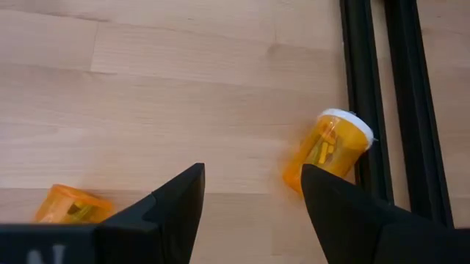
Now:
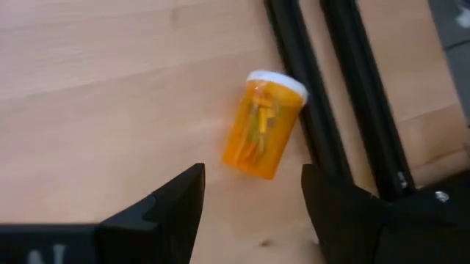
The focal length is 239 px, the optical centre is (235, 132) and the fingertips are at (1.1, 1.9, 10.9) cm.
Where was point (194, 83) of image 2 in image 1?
[272, 106]
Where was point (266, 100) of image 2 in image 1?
[331, 137]
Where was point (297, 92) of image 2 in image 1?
[365, 133]
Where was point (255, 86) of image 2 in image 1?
[328, 119]
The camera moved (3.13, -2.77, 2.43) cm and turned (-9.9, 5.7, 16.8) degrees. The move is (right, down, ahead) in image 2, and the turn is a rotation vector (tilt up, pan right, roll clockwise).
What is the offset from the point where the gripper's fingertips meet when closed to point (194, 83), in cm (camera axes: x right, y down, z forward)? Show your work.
Same point in image 1: (272, 106)
Lens distortion: small
With the camera's turn undone = (272, 106) rotated by (9.9, -5.7, -16.8) degrees = (234, 57)
Disparity in x = 234 − 194 = 40 px
Pixels from centre = 234 − 235 = -1 px
Depth = (focal length × move right − pixels from centre × move ahead) ÷ disparity = (239 × 3.13 − (-1) × 2.43) ÷ 40 = (748.07 − (-2.43)) ÷ 40 = 750.5 ÷ 40 = 18.8 cm
Right of the camera = (x − centre x) × depth ÷ focal length = (194 − 235) × 18.8 ÷ 239 = -3.2 cm
Down from the camera = (y − centre y) × depth ÷ focal length = (83 − 132) × 18.8 ÷ 239 = -3.9 cm
From the fingertips = (right, down, depth) − fingertips = (-3.2, -3.9, 18.8) − (1.1, 1.9, 10.9) = (-4.3, -5.8, 7.9) cm
Between the fingers? no
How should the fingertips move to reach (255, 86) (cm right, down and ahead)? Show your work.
Same point in image 1: (328, 119)
Lens distortion: small
With the camera's turn undone = (328, 119) rotated by (9.9, -5.7, -16.8) degrees = (291, 55)
Disparity in x = 291 − 255 = 36 px
Pixels from centre = 291 − 235 = 56 px
Depth = (focal length × move right − pixels from centre × move ahead) ÷ disparity = (239 × 3.13 − 56 × 2.43) ÷ 36 = (748.07 − 136.08) ÷ 36 = 611.99 ÷ 36 = 17.0 cm
Right of the camera = (x − centre x) × depth ÷ focal length = (255 − 235) × 17.0 ÷ 239 = 1.4 cm
Down from the camera = (y − centre y) × depth ÷ focal length = (86 − 132) × 17.0 ÷ 239 = -3.3 cm
From the fingertips = (right, down, depth) − fingertips = (1.4, -3.3, 17.0) − (1.1, 1.9, 10.9) = (0.3, -5.2, 6.1) cm
Between the fingers? no
